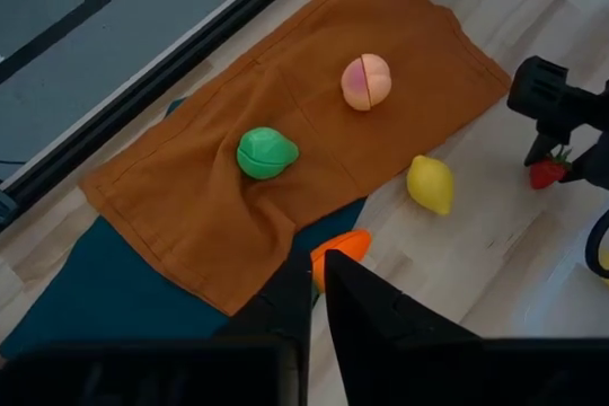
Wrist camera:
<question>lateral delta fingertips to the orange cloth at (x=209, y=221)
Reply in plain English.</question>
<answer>For the fingers to line up with the orange cloth at (x=209, y=221), the hand should shift 3.2 in to the left.</answer>
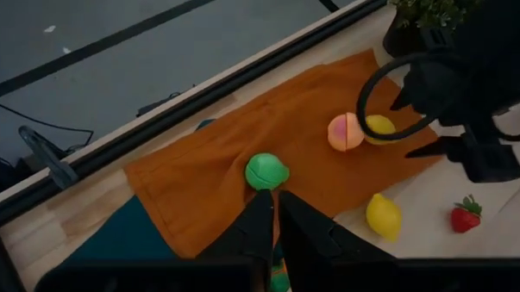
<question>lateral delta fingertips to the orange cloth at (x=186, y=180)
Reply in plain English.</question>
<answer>For the fingers to line up with the orange cloth at (x=186, y=180), the hand should shift 3.8 in to the left.</answer>
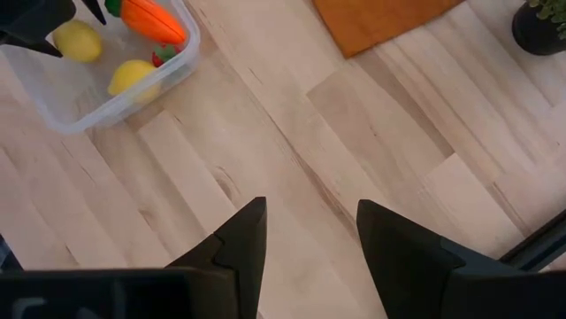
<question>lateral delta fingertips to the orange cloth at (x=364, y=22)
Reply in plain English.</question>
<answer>For the fingers to line up with the orange cloth at (x=364, y=22), the hand should shift 3.3 in to the right.</answer>
